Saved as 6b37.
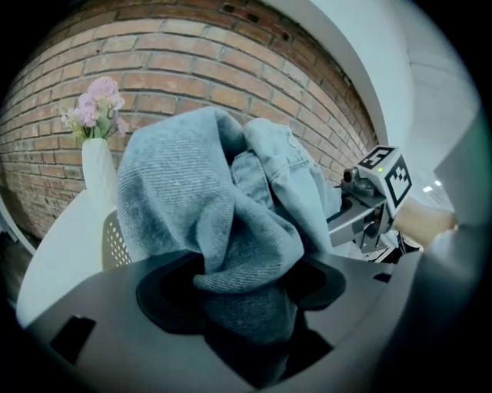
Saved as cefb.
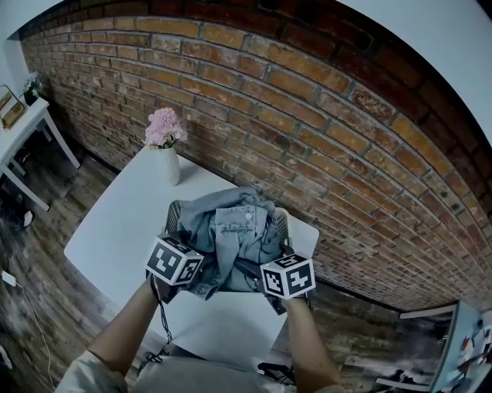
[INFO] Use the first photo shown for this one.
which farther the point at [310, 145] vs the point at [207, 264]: the point at [310, 145]
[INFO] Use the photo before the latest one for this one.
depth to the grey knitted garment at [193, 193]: 6.7 cm
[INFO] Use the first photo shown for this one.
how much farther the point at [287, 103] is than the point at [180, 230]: 24.5 cm
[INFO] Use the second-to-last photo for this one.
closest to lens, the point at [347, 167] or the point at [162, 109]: the point at [162, 109]
